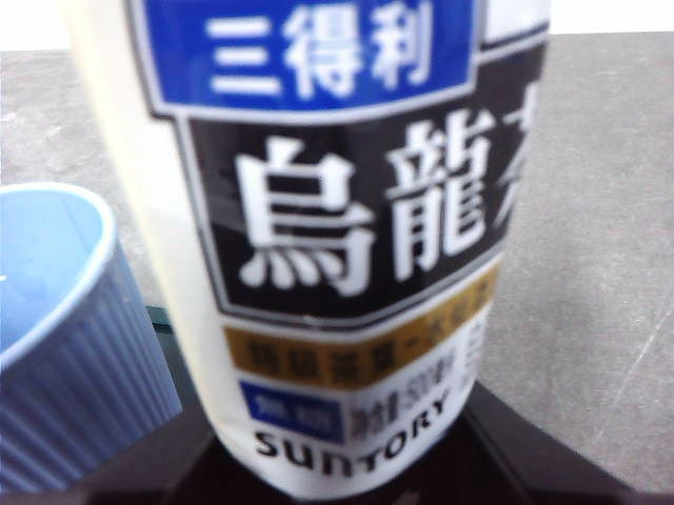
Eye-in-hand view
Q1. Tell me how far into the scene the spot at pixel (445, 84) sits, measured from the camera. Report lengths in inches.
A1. 1.8

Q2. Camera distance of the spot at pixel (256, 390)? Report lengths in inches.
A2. 2.4

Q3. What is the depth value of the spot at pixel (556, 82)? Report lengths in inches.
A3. 15.6

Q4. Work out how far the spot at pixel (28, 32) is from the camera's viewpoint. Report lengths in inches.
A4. 22.1

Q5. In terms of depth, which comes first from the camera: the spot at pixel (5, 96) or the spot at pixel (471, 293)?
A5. spot at pixel (471, 293)

